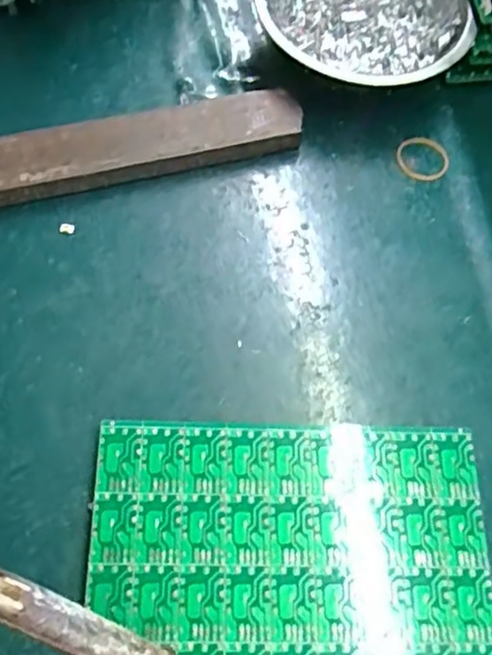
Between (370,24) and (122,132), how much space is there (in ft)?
0.587

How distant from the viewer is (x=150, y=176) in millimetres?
351

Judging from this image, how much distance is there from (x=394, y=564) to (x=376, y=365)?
0.093 m

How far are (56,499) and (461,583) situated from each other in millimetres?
179

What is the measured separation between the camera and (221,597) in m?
0.263

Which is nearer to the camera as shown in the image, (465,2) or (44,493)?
(44,493)

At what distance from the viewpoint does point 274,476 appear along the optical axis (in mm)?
282

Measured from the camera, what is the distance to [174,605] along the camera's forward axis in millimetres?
260

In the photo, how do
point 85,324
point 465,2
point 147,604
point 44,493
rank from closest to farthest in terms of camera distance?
point 147,604, point 44,493, point 85,324, point 465,2

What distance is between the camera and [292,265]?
33.8 centimetres

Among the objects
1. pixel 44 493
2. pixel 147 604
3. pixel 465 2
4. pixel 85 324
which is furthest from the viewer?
pixel 465 2

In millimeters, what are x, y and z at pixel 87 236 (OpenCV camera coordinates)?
(-86, -49, 337)

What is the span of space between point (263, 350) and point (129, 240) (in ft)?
0.309

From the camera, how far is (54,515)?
28.3 cm

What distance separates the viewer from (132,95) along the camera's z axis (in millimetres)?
375

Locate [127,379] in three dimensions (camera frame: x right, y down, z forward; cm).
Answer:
(-5.8, 2.5, 30.8)

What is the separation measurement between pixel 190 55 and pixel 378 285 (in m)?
0.188

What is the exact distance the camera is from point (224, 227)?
34.4 cm

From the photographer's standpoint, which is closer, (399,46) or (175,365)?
(175,365)

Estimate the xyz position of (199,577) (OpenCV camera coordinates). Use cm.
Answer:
(-1.9, 10.4, 26.5)

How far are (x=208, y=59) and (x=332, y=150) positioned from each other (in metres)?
0.098

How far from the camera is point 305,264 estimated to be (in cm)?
33.8
